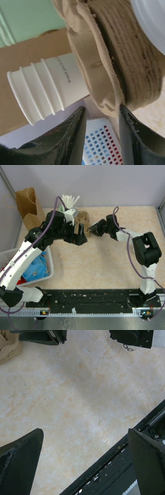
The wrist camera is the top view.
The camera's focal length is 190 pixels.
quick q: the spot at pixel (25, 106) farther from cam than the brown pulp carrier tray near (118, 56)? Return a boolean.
True

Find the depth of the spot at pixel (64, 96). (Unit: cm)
27 cm

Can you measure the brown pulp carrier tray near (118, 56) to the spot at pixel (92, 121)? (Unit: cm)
35 cm

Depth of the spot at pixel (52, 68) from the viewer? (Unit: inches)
11 in

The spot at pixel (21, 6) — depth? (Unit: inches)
9 in

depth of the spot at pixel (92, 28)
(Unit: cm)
14 cm

